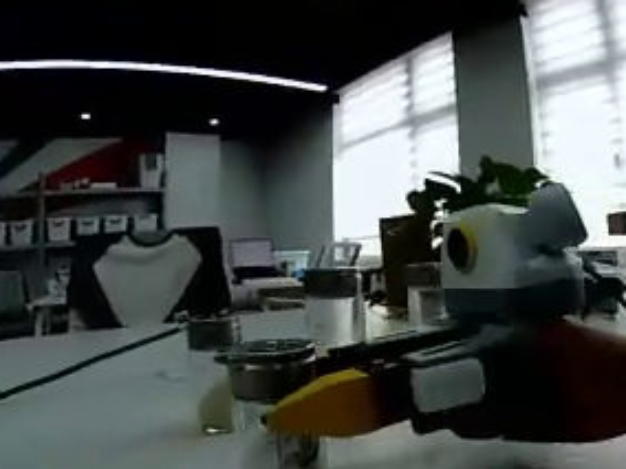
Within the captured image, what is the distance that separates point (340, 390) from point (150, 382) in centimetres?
39.7

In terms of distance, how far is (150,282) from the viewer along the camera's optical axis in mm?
1209

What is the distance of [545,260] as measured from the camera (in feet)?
0.705

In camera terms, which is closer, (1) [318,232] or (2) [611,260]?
(2) [611,260]

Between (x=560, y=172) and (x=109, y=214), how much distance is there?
4323mm

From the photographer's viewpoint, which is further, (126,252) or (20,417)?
(126,252)

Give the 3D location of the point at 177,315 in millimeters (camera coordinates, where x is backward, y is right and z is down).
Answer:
(-1177, -363, 202)

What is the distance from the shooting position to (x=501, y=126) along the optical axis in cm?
278.5

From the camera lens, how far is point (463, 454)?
25.9 cm

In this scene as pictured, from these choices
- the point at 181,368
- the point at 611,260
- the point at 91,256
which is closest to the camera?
the point at 181,368

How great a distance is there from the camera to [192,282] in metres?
1.218

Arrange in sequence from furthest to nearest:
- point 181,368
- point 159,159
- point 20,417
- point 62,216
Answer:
point 159,159 > point 62,216 > point 181,368 > point 20,417

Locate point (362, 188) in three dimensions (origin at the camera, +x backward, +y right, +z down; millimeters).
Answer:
(-4216, 444, -425)

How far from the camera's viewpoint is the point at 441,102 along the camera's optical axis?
336.7cm

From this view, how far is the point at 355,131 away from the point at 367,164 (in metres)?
0.397

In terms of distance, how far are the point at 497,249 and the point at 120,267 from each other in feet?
3.863

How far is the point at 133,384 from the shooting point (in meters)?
0.498

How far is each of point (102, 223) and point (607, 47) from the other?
470.9 centimetres

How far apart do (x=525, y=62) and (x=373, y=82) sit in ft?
5.691

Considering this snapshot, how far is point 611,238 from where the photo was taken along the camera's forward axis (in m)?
2.122

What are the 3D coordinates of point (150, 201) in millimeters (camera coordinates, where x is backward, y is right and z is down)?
(-4990, -1826, -407)

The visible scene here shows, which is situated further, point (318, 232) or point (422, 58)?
point (318, 232)

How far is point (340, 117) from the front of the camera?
4570 mm
